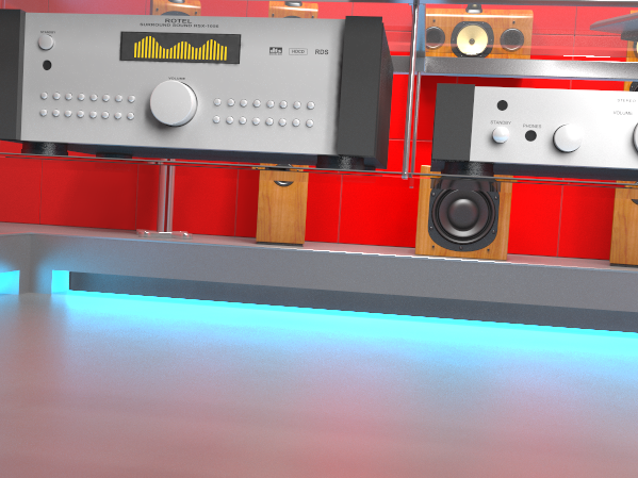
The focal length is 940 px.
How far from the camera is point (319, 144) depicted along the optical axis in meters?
1.00

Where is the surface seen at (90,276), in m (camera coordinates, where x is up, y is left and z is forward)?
(-0.16, 0.99, 4.02)

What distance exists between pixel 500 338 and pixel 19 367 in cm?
176

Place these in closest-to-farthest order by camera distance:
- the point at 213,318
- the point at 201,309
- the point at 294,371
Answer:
the point at 294,371, the point at 213,318, the point at 201,309

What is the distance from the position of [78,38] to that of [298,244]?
297cm

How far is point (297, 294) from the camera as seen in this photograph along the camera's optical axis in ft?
12.9

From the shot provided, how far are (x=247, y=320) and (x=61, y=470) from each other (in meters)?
1.94

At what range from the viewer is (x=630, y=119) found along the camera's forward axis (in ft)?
3.17

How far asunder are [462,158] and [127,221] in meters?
3.79

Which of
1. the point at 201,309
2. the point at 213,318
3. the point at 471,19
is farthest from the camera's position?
the point at 201,309

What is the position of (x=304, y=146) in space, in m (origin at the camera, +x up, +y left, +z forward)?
(0.10, 0.02, 1.00)

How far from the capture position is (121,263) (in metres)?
3.80

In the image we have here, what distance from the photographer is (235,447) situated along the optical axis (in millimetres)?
1669

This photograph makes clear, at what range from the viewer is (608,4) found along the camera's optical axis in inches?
36.9

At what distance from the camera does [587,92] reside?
971 mm

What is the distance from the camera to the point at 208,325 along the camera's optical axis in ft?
10.5

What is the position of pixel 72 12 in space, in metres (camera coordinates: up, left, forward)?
(0.31, 0.34, 1.28)

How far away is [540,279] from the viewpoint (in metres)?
3.62

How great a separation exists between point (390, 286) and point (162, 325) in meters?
0.97

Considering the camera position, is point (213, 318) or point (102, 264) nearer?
point (213, 318)

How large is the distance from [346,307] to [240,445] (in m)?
2.23

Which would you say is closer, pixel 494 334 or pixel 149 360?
pixel 149 360

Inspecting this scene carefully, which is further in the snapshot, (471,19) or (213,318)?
(213,318)
